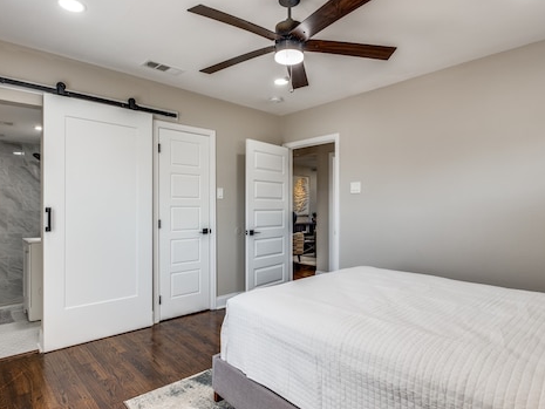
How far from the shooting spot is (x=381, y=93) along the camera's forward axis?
12.1ft

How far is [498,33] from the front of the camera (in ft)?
8.47

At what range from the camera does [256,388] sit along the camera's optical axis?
166 cm

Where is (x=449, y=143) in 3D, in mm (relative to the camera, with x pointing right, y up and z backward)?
(1694, 583, -3184)

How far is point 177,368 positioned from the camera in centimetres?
249

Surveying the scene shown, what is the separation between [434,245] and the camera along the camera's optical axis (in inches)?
128

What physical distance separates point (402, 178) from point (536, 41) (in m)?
1.51

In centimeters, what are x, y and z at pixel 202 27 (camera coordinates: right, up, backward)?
(-53, 132, -246)

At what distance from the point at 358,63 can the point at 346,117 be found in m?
0.97

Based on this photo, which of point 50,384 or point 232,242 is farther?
point 232,242

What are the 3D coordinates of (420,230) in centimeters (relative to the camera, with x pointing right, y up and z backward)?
(150, -27, -337)

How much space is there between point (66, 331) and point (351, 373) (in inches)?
106

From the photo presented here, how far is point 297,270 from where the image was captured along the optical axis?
645cm

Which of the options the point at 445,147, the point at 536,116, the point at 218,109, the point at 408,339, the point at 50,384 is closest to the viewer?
the point at 408,339

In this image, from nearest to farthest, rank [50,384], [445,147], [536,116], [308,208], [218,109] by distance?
[50,384] < [536,116] < [445,147] < [218,109] < [308,208]

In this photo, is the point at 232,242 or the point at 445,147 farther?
the point at 232,242

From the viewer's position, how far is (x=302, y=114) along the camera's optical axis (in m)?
4.56

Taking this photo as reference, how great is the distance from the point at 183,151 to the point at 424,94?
8.62ft

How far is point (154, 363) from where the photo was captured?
2558 mm

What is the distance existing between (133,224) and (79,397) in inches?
63.0

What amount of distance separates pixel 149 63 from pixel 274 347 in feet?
9.12

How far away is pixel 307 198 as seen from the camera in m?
9.30

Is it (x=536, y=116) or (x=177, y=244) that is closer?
(x=536, y=116)
